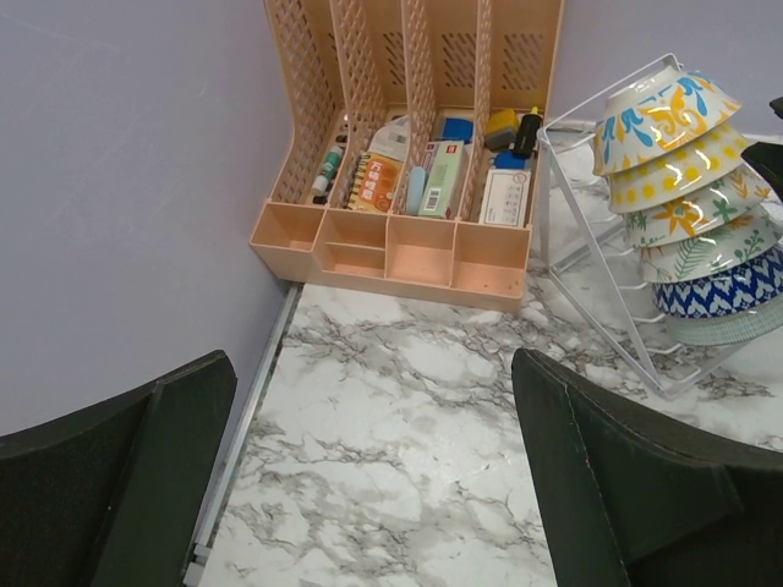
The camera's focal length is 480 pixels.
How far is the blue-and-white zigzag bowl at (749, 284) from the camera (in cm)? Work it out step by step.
Actual span ≈ 3.6 cm
Edge pixels: (717, 274), (730, 314)
Span in pixels = √((730 - 717)² + (314 - 274)²) = 42 px
Depth = focal length × actual span / span in pixels = 480 × 3.6 / 42 = 41.1 cm
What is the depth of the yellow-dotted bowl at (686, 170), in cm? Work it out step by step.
Actual span ≈ 3.6 cm
Edge pixels: (668, 153), (687, 194)
Span in pixels = √((687 - 668)² + (194 - 153)²) = 45 px
Depth = focal length × actual span / span in pixels = 480 × 3.6 / 45 = 38.4 cm
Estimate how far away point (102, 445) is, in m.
0.085
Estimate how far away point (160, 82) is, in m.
0.411
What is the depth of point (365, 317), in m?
0.611
